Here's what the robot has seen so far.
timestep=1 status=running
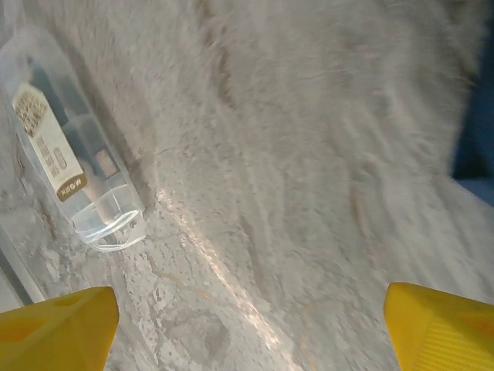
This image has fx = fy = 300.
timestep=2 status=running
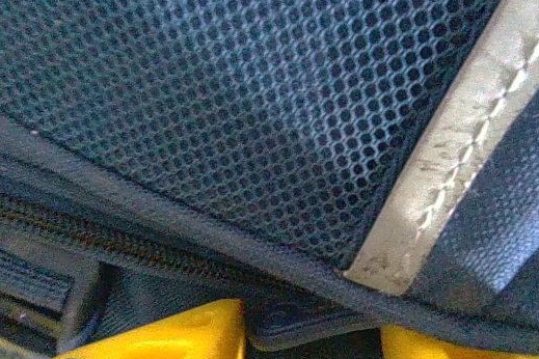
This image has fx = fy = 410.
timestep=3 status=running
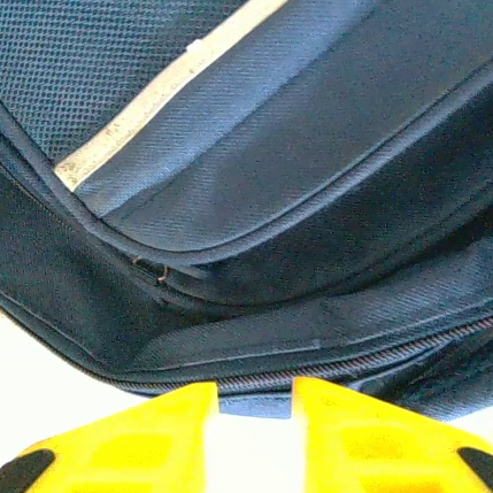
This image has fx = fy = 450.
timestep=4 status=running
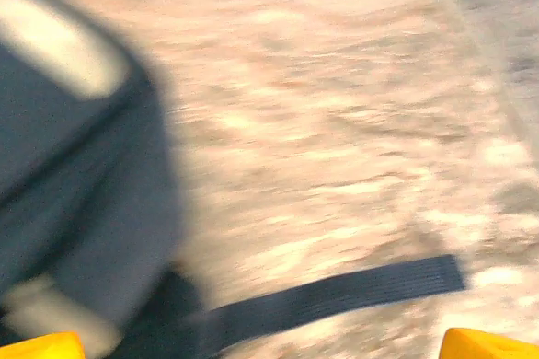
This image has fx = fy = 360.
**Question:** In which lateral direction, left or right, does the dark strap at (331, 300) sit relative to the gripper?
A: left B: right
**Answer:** B

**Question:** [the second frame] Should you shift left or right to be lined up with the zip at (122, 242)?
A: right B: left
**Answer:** B

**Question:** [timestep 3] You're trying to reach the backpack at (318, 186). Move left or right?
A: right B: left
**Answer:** A

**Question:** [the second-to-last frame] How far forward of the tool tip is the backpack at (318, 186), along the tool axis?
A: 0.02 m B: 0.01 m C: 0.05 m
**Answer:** C

